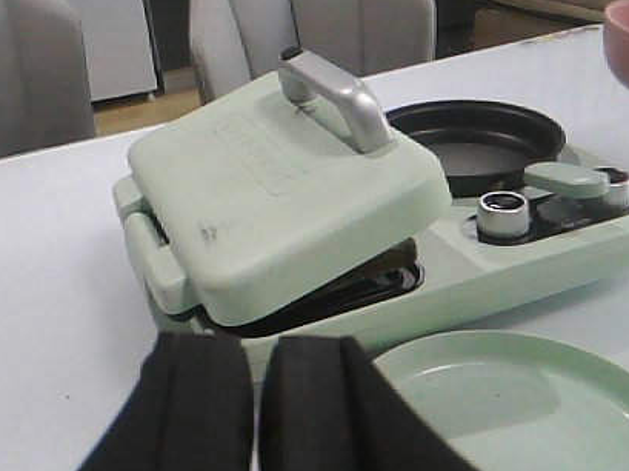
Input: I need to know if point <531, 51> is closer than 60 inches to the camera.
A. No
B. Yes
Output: B
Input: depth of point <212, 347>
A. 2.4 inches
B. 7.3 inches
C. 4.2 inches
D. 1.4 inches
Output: C
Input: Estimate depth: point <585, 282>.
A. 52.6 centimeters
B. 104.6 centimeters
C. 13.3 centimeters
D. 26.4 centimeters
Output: A
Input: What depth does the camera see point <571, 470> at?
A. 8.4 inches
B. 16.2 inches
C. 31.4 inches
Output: B
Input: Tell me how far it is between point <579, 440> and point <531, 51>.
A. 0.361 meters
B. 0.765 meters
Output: B
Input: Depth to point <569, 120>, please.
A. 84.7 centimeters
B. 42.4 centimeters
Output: A
